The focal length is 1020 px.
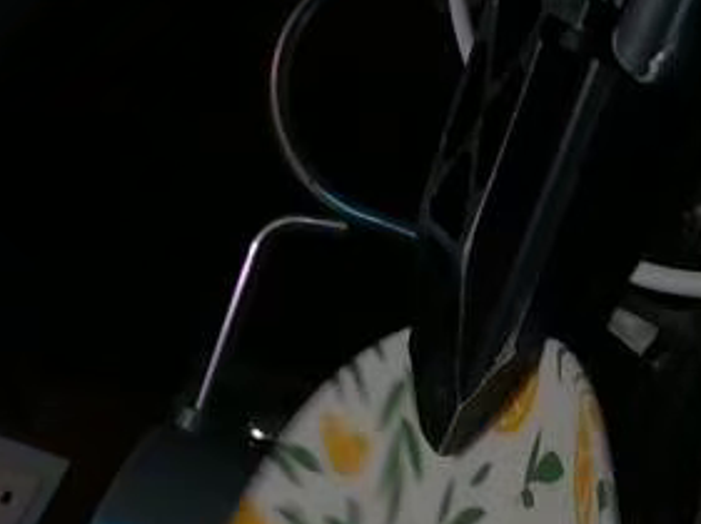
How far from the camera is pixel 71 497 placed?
594 millimetres

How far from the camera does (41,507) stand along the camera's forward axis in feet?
1.94

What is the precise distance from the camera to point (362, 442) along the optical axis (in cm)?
17.5

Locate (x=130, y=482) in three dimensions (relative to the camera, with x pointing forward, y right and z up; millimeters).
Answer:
(462, -97, -99)

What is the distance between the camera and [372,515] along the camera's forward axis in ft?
0.56

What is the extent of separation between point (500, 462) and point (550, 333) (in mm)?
29

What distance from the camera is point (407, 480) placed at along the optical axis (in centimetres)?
16.4

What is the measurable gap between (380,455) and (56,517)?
0.46 meters

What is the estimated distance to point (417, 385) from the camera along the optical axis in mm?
164

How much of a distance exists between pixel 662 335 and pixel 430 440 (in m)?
0.47

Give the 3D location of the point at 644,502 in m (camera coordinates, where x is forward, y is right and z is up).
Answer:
(0.544, 0.164, -0.135)

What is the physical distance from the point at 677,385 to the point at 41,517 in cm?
37.2

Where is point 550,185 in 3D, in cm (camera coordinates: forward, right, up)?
(15.0, 3.0, 1.1)

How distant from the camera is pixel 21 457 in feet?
1.99

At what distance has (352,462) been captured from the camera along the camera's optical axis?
0.18 m

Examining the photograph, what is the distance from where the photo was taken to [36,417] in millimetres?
621
